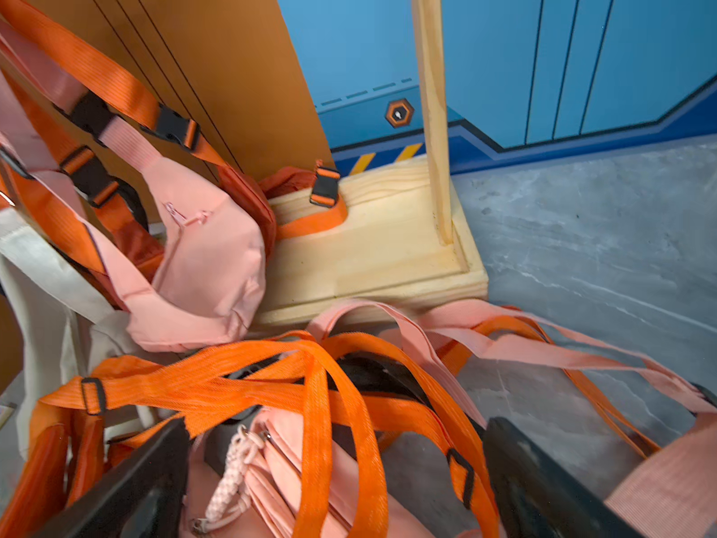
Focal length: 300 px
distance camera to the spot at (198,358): 27.2 cm
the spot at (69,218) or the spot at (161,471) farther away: The spot at (69,218)
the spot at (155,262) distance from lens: 40.6 cm
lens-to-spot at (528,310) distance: 35.6 cm
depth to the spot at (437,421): 23.5 cm
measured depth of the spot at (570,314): 34.1 cm
